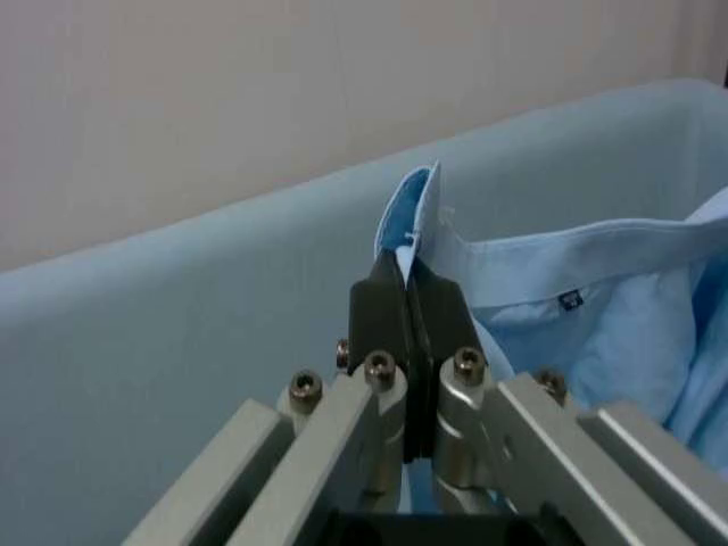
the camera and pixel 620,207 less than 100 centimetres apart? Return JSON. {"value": true}
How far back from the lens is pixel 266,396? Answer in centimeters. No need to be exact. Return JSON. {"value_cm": 59}
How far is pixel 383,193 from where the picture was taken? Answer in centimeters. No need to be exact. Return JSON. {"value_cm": 58}
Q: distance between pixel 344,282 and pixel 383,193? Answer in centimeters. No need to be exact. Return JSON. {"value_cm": 12}
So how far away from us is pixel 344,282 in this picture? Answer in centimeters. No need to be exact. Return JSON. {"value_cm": 59}
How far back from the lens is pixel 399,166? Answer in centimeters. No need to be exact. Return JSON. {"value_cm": 60}
